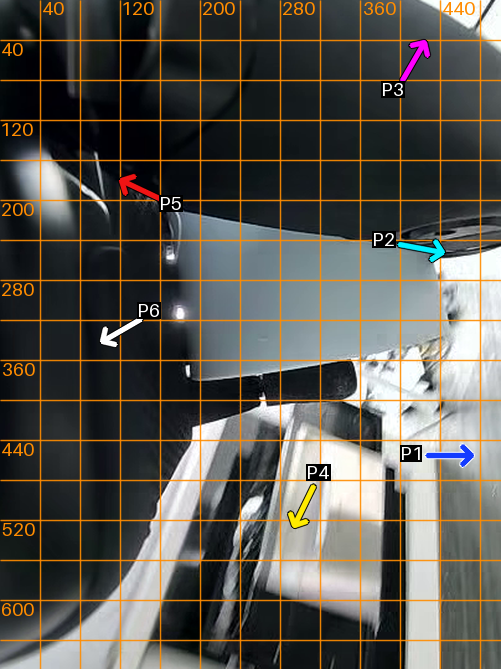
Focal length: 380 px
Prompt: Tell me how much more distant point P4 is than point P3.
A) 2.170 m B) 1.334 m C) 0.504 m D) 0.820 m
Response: D

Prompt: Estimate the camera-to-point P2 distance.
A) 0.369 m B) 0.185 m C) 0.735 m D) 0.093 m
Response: D

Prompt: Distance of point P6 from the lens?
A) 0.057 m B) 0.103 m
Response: A

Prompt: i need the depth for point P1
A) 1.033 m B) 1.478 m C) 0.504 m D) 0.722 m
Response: A

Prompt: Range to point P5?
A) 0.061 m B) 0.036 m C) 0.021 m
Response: A

